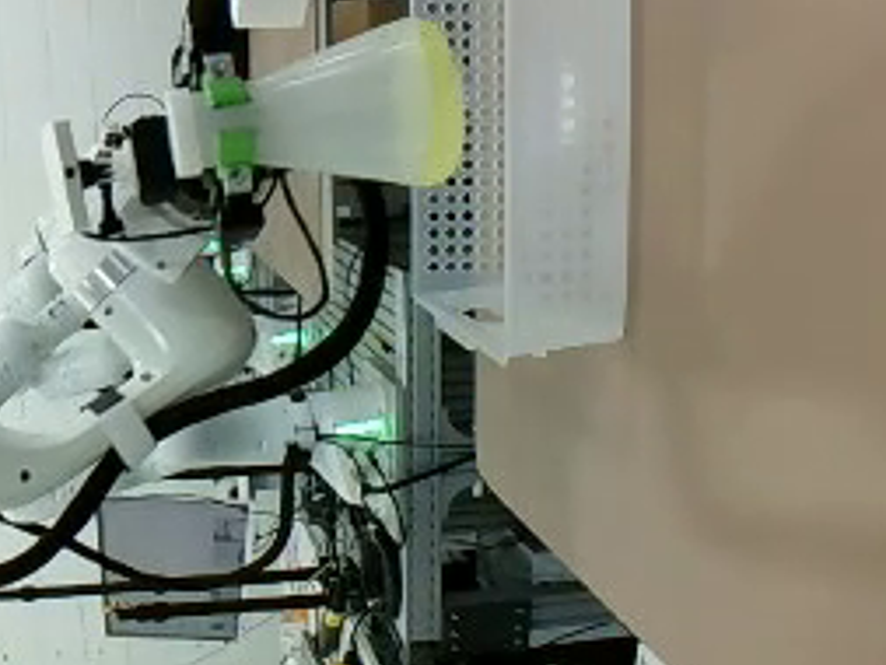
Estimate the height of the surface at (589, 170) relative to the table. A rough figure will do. approx. 3 cm
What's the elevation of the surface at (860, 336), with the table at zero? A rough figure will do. approx. 0 cm
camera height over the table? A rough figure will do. approx. 29 cm
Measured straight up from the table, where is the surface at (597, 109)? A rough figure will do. approx. 2 cm
